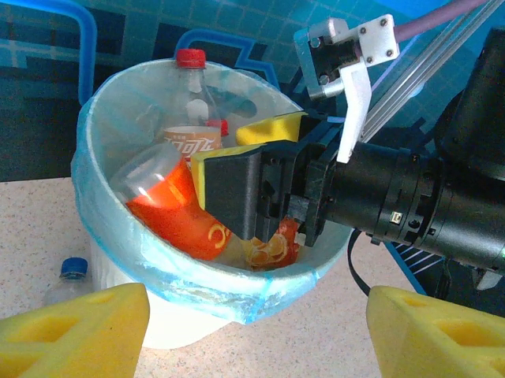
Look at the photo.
Flicking between left and right images of a stereo camera here, which would appear to jump more: the blue-capped bottle @ column 74, row 285 or the orange bottle @ column 153, row 184? Answer: the orange bottle
Suppose the orange bottle @ column 153, row 184 gets bumped leftward in the photo. Does that move it toward the centre? Answer: no
Suppose a depth sensor's output is colored so far things are bright and near things are dark. Which of the blue-capped bottle @ column 74, row 285 or the orange bottle @ column 153, row 184 shows up darker? Answer: the orange bottle
Which is horizontally closer to the image's left edge, the orange bottle @ column 153, row 184 or the blue-capped bottle @ column 74, row 285? Answer: the blue-capped bottle
Within the frame, could more equal-width items be lined up side by side to the left of the blue-capped bottle @ column 74, row 285 than to its right? Answer: no
